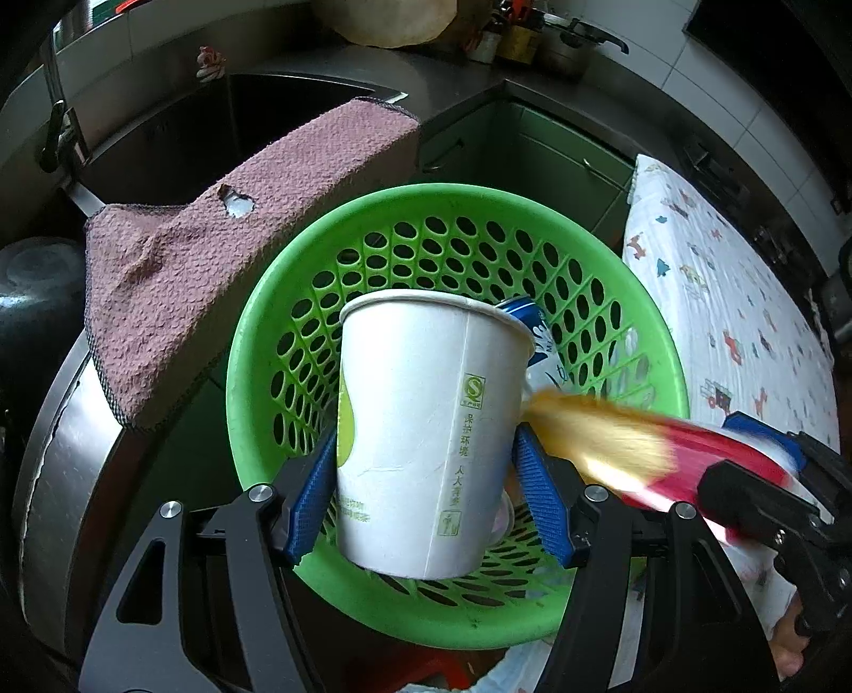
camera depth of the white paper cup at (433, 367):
3.5 inches.
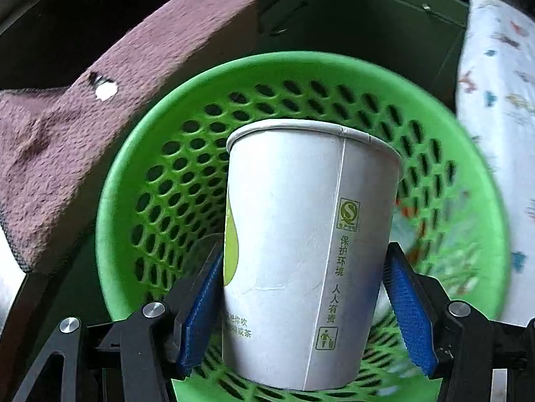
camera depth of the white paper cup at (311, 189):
3.5 inches.
